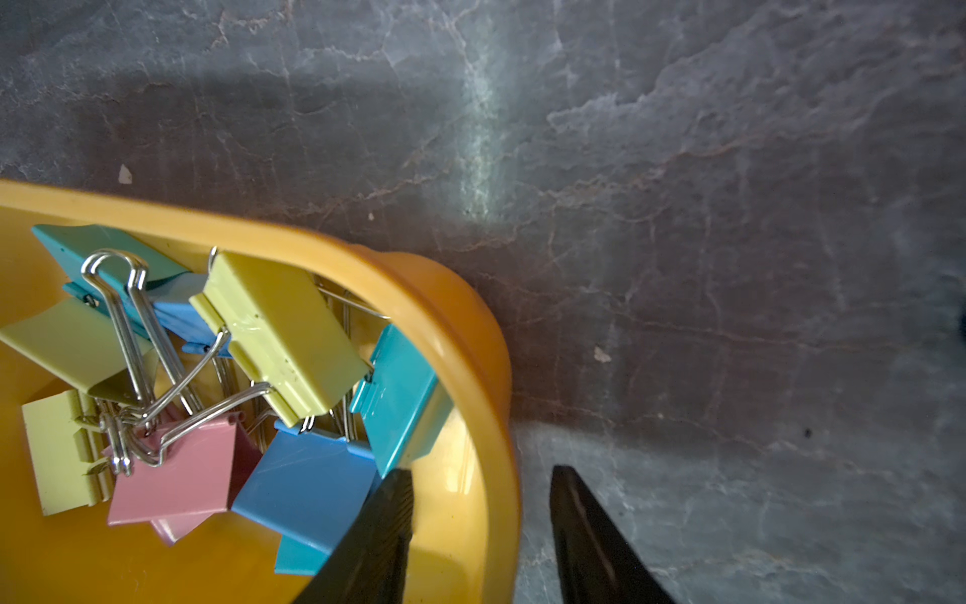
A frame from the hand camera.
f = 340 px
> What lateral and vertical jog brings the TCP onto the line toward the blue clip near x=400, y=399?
left by 2.5 cm and up by 1.2 cm
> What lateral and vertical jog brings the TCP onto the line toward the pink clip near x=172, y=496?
left by 11.5 cm and down by 3.1 cm
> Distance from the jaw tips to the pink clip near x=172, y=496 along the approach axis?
1.9 cm
